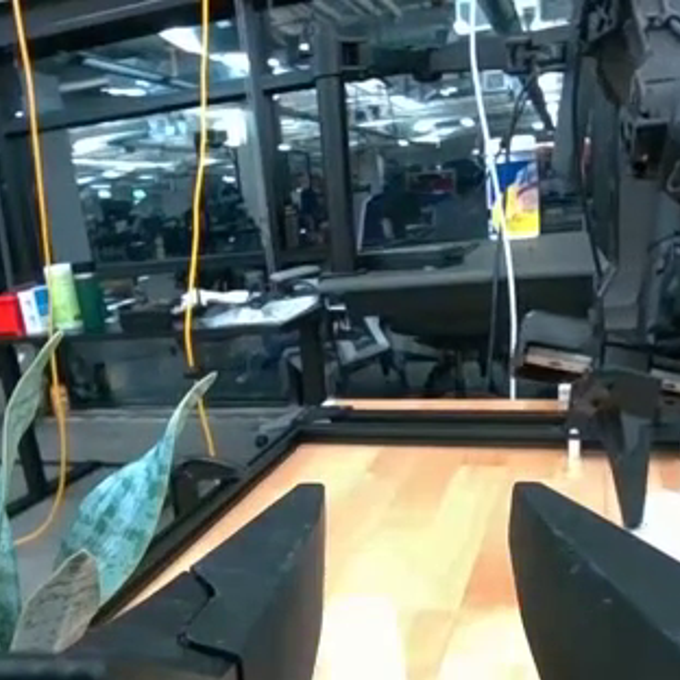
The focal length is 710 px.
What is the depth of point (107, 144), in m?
3.577
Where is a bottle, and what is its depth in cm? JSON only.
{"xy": [365, 665], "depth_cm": 35.9}
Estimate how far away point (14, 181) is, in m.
3.497
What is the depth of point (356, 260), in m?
1.211
